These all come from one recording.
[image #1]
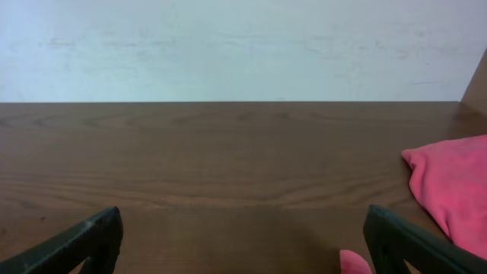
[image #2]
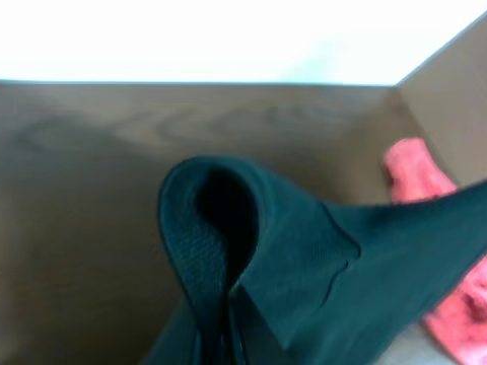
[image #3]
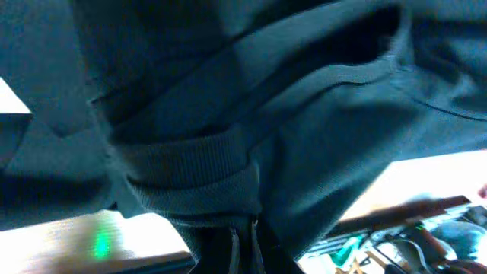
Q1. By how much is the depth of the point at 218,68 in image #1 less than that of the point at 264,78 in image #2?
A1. 132 mm.

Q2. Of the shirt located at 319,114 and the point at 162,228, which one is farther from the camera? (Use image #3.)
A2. The point at 162,228.

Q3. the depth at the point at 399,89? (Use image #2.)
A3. 1007 mm.

